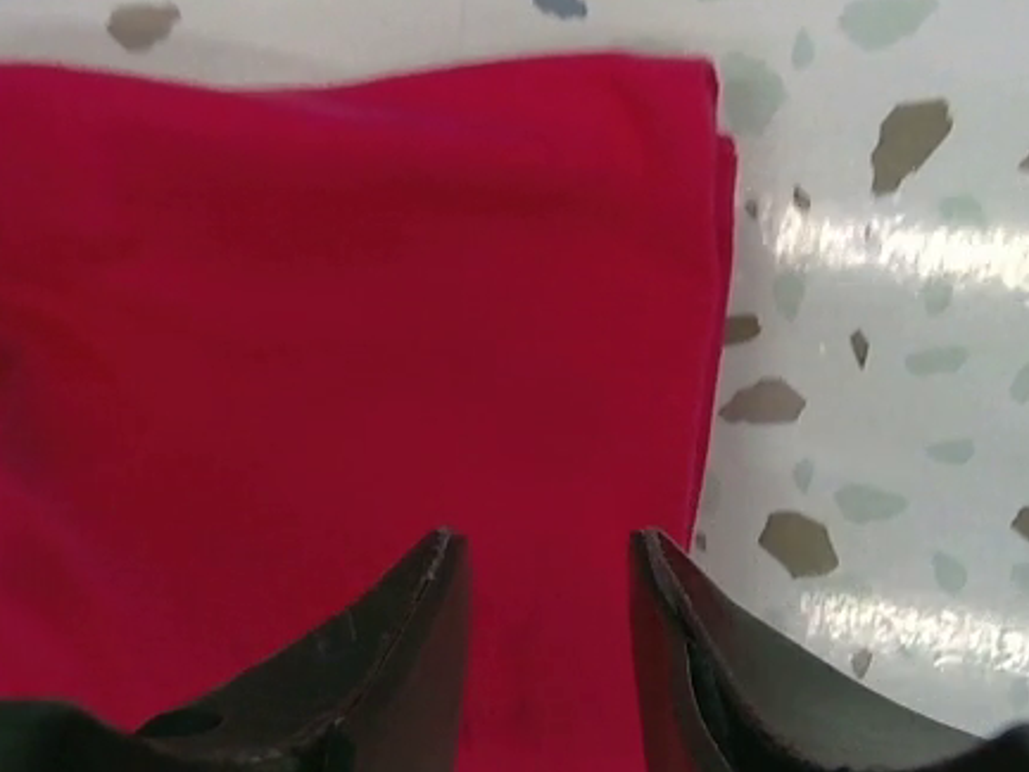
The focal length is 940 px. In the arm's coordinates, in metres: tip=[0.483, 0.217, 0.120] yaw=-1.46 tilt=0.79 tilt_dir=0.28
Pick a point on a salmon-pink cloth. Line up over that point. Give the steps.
Salmon-pink cloth: pixel (305, 331)
Spot straight below the gripper: (604, 469)
Gap right in the picture: about -0.074 m
Gap up in the picture: about 0.034 m
Picture right, in the arm's axes = (cos(yaw), sin(yaw)) = (cos(-1.46), sin(-1.46)) = (0.111, -0.994)
Picture up, in the arm's axes = (-sin(yaw), cos(yaw)) = (0.994, 0.111)
Move = gap right * picture right + gap up * picture up = -0.074 * (0.111, -0.994) + 0.034 * (0.994, 0.111) = (0.026, 0.077) m
Goal = tip + move = (0.483, 0.217) + (0.026, 0.077) = (0.509, 0.294) m
Length of the move = sqrt(0.026^2 + 0.077^2) = 0.081 m
Lined up to begin with (within 0.02 m)? 0.081 >= 0.02, so no
